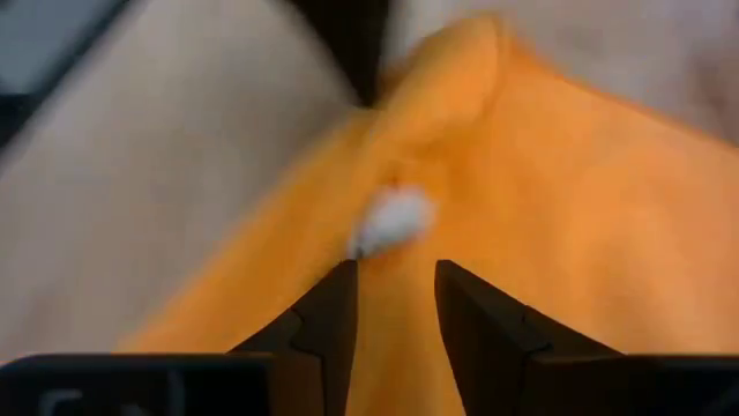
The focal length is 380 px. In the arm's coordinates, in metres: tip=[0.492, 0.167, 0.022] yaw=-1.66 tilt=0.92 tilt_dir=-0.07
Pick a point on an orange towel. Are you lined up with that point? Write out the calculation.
Orange towel: pixel (583, 191)
Going straight down, the gripper lands at: (398, 306)
Gap right in the image ≈ 0.079 m
Gap up in the image ≈ 0.047 m
Image right, in the arm's axes = (cos(yaw), sin(yaw)) = (cos(-1.66), sin(-1.66)) = (-0.089, -0.996)
Image up, in the arm's axes = (-sin(yaw), cos(yaw)) = (0.996, -0.089)
Move = gap right × image right + gap up × image up = 0.079 × (-0.089, -0.996) + 0.047 × (0.996, -0.089) = (0.040, -0.083) m
Goal = tip + move = (0.492, 0.167) + (0.040, -0.083) = (0.532, 0.084) m
Length of the move = √(0.040² + (-0.083)²) = 0.092 m
Lined up (within 0.02 m)? 0.092 ≥ 0.02, so no
